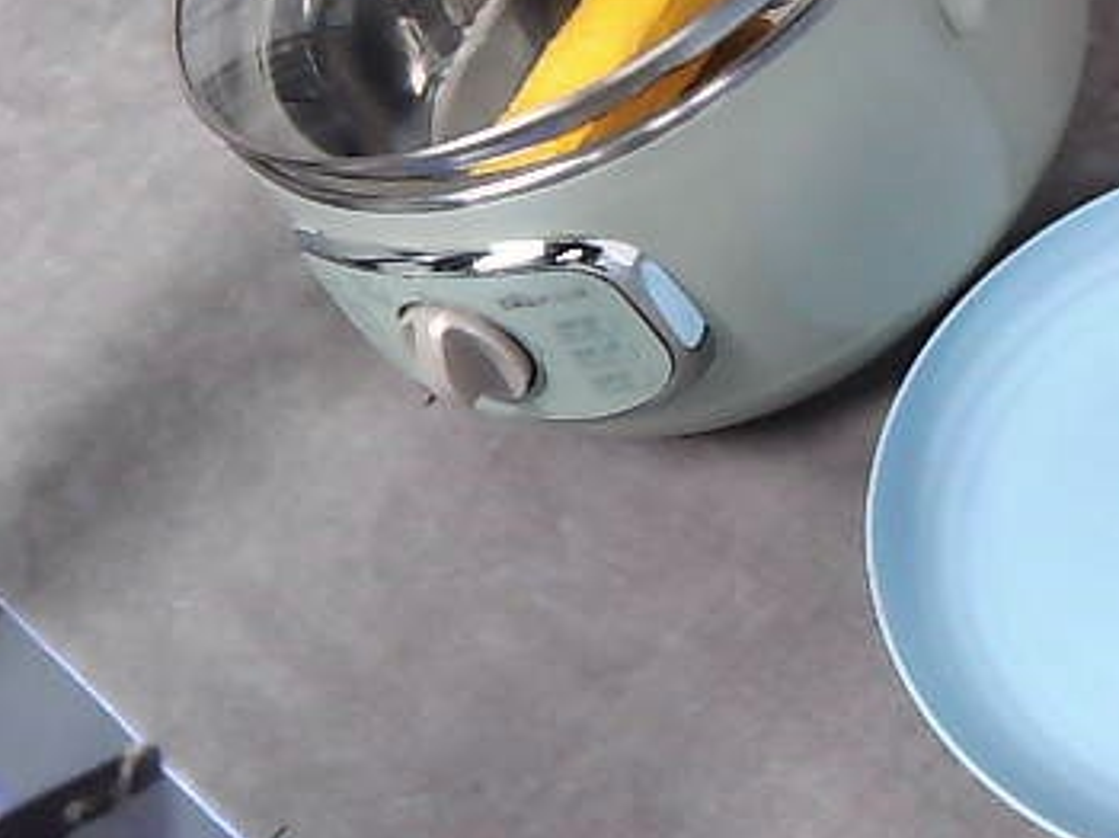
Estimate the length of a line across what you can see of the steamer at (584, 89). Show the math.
True span ≈ 25.0 cm
Opposite edges: (183, 89), (1075, 89)
Span in the image = 1075 - 183 = 892 px
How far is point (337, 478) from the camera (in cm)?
51.1
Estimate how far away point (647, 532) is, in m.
0.445
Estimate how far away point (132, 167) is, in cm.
64.9
